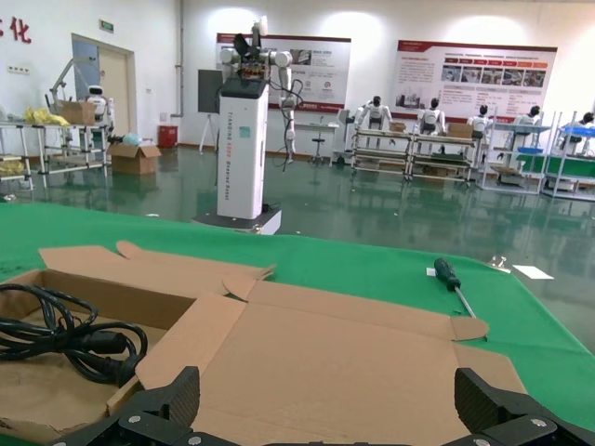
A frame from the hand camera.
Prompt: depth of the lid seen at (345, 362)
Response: It's 38 centimeters away.

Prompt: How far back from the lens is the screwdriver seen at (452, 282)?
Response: The camera is 64 centimeters from the screwdriver seen at (452, 282).

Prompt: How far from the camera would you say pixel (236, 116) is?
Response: Its depth is about 241 centimeters.

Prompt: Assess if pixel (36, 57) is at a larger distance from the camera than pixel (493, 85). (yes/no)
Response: no

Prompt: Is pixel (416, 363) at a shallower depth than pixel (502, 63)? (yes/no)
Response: yes

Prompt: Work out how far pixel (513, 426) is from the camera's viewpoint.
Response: Around 10 centimeters.

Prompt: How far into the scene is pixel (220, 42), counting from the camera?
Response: Around 655 centimeters.

